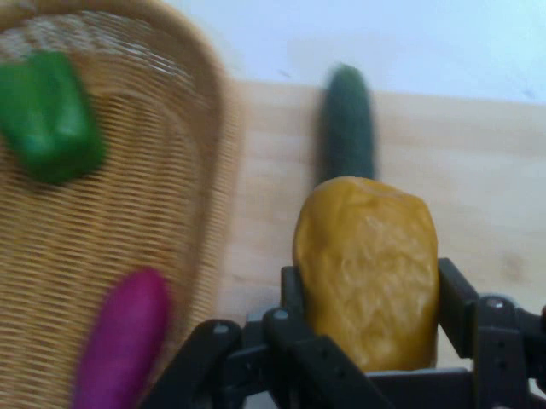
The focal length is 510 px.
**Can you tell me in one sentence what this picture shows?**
A black gripper has a yellow-orange vegetable between its fingers above a light wooden surface, with a dark green cucumber behind it and a wicker basket holding a green pepper and a purple eggplant on the left.

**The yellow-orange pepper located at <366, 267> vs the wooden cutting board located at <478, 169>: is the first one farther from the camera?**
No

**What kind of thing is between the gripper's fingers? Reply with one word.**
Vegetable

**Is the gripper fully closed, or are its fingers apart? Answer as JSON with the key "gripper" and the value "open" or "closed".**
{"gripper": "open"}

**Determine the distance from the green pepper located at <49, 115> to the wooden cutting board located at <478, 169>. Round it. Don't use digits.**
Thirty centimetres

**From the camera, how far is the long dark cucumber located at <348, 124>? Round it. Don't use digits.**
Thirty-seven centimetres

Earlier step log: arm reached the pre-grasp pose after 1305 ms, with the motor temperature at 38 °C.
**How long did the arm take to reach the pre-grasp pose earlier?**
It took 1305 ms.

